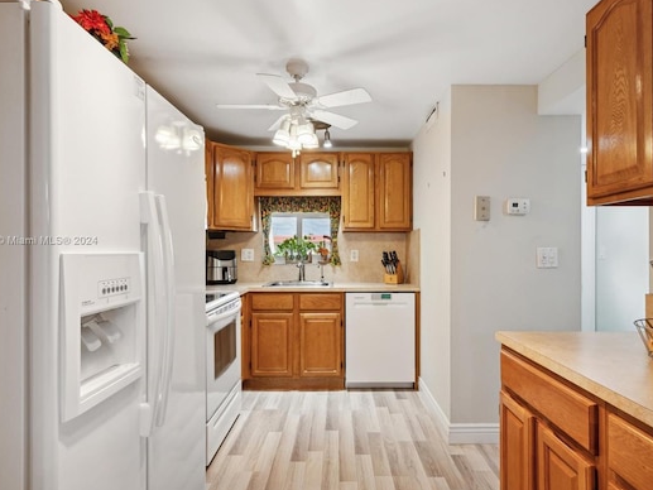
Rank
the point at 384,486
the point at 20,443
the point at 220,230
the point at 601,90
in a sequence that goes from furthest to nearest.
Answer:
the point at 220,230 > the point at 384,486 > the point at 601,90 > the point at 20,443

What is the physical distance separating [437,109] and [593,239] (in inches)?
87.9

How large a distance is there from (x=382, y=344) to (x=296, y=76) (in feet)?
7.65

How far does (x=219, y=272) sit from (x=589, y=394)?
3351 millimetres

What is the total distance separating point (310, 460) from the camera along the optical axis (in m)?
2.36

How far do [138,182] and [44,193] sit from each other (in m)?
0.37

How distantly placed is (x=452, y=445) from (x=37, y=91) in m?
2.73

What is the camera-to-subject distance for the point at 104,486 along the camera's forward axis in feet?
3.58

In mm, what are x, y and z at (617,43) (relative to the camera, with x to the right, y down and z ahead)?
(984, -682, 1293)

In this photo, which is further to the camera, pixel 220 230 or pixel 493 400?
pixel 220 230

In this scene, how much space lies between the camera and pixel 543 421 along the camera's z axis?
4.16ft

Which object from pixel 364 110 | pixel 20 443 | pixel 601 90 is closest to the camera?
pixel 20 443

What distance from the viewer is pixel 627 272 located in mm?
3449

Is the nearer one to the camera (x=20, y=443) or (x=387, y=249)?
(x=20, y=443)

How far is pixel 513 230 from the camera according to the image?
2559 mm

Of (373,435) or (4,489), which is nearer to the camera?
(4,489)

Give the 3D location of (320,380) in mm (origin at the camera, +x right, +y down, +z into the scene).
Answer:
(-52, 1237, 3610)

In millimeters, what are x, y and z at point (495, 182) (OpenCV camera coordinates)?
(1119, -413, 2556)

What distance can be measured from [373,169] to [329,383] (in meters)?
2.07

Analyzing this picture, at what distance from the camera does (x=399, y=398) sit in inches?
131

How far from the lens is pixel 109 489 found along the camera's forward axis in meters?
1.11

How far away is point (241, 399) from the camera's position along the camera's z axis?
11.1 feet

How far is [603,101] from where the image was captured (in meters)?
1.37
